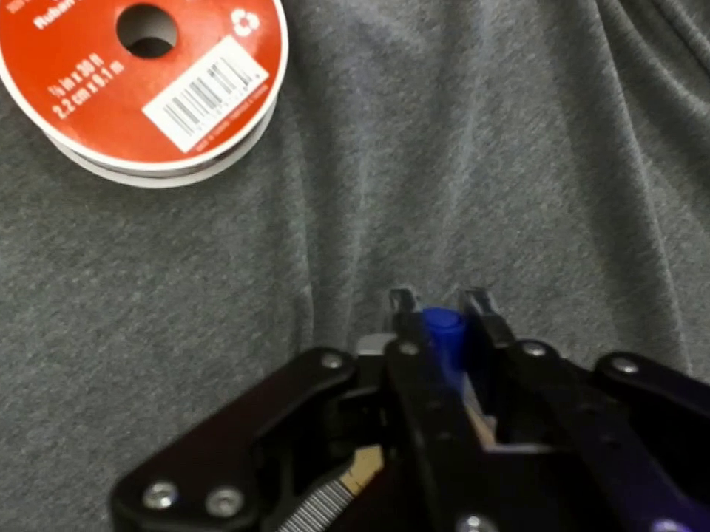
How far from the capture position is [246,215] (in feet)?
0.707

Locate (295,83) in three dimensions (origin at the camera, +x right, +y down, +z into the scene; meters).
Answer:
(-0.024, -0.075, 0.222)

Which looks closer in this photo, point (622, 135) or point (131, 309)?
point (131, 309)

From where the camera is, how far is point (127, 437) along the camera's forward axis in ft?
0.655

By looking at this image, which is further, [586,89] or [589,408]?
[586,89]

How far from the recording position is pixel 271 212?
0.713 ft

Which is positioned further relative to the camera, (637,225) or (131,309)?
(637,225)

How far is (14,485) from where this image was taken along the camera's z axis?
19.0 cm

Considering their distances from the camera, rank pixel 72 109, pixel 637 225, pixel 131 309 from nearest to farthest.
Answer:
pixel 72 109 < pixel 131 309 < pixel 637 225

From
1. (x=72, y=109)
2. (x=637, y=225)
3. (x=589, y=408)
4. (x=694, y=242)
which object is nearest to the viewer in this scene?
(x=589, y=408)

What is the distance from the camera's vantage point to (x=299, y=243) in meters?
0.216

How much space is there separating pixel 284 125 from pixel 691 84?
191 millimetres

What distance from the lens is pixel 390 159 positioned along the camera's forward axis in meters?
0.230

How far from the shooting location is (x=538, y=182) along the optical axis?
0.814ft

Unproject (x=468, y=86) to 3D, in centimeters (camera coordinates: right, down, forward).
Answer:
(5.0, -7.9, 24.1)

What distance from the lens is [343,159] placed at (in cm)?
22.3

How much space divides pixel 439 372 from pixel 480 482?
4.3 centimetres

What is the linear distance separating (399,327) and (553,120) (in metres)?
0.159

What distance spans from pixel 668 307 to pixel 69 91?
254 mm

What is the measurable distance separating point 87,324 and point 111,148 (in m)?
0.066

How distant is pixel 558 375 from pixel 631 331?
6.15 inches

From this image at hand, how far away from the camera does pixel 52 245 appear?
198 millimetres

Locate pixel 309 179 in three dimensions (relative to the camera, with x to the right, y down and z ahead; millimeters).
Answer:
(-19, -35, 220)
